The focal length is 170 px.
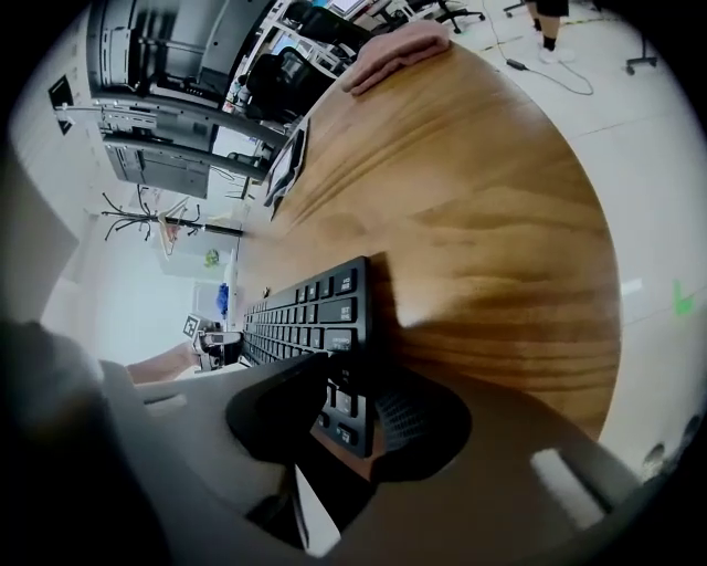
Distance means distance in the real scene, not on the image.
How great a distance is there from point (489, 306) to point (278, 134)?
0.70 meters

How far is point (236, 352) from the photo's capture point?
36.7cm

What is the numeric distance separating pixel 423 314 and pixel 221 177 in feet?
8.70

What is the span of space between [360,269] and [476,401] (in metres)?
0.10

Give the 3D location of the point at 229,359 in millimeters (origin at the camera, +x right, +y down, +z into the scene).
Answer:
(-336, 219, 361)

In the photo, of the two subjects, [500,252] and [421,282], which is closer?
[500,252]

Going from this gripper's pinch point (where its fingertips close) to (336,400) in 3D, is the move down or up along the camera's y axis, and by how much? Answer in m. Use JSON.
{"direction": "down", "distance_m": 0.031}

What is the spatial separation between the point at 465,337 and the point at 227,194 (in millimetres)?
2448

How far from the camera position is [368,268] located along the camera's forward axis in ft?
0.38

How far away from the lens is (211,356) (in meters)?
0.34

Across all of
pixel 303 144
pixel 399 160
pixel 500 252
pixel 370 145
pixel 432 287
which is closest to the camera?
pixel 500 252

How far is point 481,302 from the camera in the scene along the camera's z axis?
0.224 feet

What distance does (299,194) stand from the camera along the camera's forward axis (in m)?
0.23

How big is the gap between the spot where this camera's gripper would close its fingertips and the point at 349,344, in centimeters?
1.3

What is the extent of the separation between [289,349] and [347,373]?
67 millimetres

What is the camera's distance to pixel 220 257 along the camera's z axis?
1.02 metres

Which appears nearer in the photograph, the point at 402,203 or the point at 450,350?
the point at 450,350

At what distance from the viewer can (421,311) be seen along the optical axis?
3.57 inches

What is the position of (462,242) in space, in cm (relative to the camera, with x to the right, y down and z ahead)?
(5.6, -1.9, 7.7)

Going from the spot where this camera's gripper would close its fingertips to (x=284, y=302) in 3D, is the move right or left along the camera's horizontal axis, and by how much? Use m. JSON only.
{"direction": "left", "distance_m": 0.062}

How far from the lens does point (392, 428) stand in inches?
2.55

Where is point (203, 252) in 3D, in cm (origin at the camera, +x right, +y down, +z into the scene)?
(-137.7, -23.9, 121.6)

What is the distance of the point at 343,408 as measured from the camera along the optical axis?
96mm

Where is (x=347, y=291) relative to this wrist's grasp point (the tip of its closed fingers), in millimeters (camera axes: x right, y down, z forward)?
(3, -45, 4)

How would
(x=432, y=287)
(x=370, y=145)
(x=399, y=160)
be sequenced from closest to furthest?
1. (x=432, y=287)
2. (x=399, y=160)
3. (x=370, y=145)

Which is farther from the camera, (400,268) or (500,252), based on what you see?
(400,268)

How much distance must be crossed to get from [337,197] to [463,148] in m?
0.12
